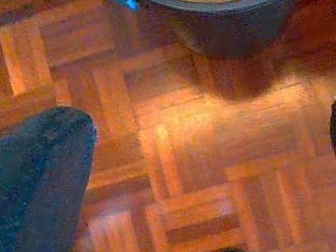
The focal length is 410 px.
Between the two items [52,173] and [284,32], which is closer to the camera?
[52,173]

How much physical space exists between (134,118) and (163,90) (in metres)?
0.07

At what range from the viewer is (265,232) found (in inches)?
24.11

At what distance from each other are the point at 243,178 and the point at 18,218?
1.910ft

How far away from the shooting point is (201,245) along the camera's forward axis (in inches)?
24.91

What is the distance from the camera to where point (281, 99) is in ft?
2.05

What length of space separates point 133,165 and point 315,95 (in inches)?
12.20

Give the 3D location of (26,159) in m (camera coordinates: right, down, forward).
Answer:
(-0.023, 0.006, 0.069)

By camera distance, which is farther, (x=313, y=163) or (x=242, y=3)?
(x=313, y=163)

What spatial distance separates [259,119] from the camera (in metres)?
0.63

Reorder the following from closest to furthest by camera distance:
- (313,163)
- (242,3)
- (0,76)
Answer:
(242,3)
(313,163)
(0,76)

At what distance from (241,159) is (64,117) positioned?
22.16 inches

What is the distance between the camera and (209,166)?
643 millimetres

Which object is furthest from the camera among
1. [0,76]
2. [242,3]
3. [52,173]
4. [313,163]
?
[0,76]

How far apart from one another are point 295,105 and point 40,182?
23.34 inches

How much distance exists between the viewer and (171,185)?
656mm

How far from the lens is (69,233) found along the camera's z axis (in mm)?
91

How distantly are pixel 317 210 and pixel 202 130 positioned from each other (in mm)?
217

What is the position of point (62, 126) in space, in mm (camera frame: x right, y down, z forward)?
(-20, 0, 80)

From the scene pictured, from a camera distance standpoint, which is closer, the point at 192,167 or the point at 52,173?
the point at 52,173

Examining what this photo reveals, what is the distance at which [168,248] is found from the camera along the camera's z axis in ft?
2.12

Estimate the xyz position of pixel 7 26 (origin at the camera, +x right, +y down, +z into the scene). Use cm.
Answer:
(-27.5, -17.1, 75.2)

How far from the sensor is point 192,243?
2.089 feet
